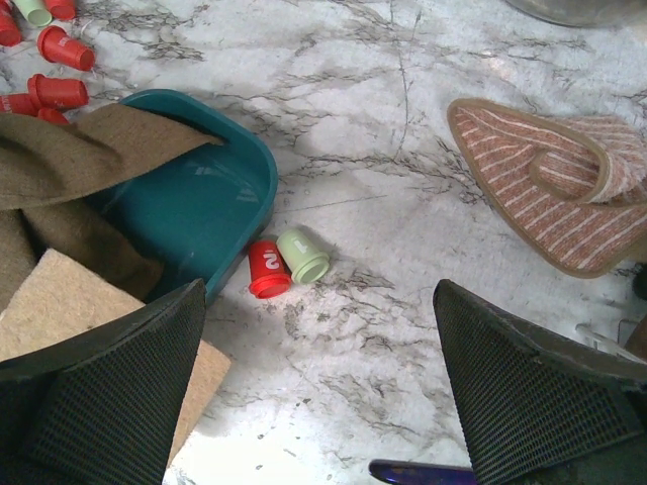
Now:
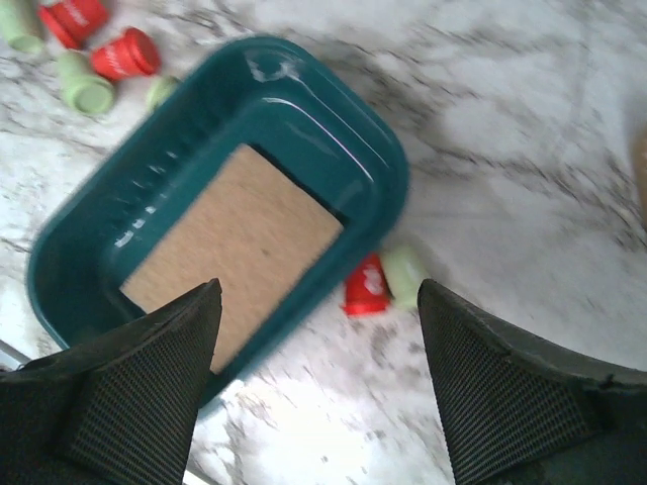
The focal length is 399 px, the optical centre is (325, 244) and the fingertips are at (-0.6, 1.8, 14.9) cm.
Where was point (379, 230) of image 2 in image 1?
[265, 222]
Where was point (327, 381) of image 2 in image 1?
[251, 363]
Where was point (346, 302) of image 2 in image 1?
[253, 283]
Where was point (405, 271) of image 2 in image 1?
[301, 252]
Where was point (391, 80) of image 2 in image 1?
[266, 115]
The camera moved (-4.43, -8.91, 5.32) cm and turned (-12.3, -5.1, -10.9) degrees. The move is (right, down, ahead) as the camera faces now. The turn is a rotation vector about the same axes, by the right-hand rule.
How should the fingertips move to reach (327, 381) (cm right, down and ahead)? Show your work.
In image 1: (251, 363)
Lens distortion: small
Corrected for the turn = (251, 363) rotated by (12.3, 5.1, 10.9) degrees = (277, 262)
Parallax in y = 262 - 381 = -119 px
Pixels from centre = 262 - 244 = 18 px
Depth = (focal length × move down - pixels from centre × move ahead) / parallax = (399 × (-8.91) - 18 × 5.32) / (-119) = (-3555.09 - 95.76) / (-119) = -3650.85 / (-119) = 30.7 cm
Right of the camera = (x - centre x) × depth / focal length = (327 - 325) × 30.7 / 399 = 0.2 cm
Down from the camera = (y - centre y) × depth / focal length = (381 - 244) × 30.7 / 399 = 10.5 cm
From the fingertips = (right, down, depth) - fingertips = (0.2, 10.5, 30.7) - (-0.6, 1.8, 14.9) = (0.8, 8.7, 15.8) cm
Would closing now pinch that exact spot? no
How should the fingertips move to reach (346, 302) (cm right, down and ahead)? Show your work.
In image 1: (253, 283)
Lens distortion: small
Corrected for the turn = (253, 283) rotated by (12.3, 5.1, 10.9) degrees = (291, 187)
Parallax in y = 187 - 302 = -115 px
Pixels from centre = 187 - 244 = -57 px
Depth = (focal length × move down - pixels from centre × move ahead) / parallax = (399 × (-8.91) - (-57) × 5.32) / (-115) = (-3555.09 - (-303.24)) / (-115) = -3251.85 / (-115) = 28.3 cm
Right of the camera = (x - centre x) × depth / focal length = (346 - 325) × 28.3 / 399 = 1.5 cm
Down from the camera = (y - centre y) × depth / focal length = (302 - 244) × 28.3 / 399 = 4.1 cm
From the fingertips = (right, down, depth) - fingertips = (1.5, 4.1, 28.3) - (-0.6, 1.8, 14.9) = (2.1, 2.3, 13.4) cm
Would closing now pinch that exact spot? no
